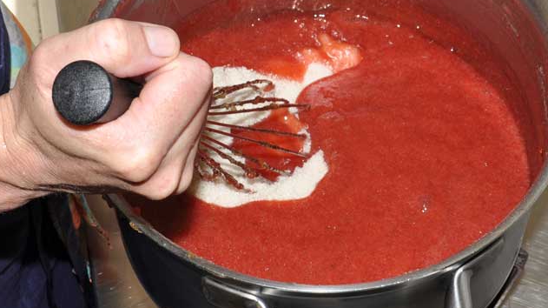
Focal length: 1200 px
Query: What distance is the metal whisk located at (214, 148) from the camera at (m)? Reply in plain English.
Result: Close to 1.014 metres.
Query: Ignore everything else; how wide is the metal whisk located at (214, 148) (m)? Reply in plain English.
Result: I'd say 0.074 metres.
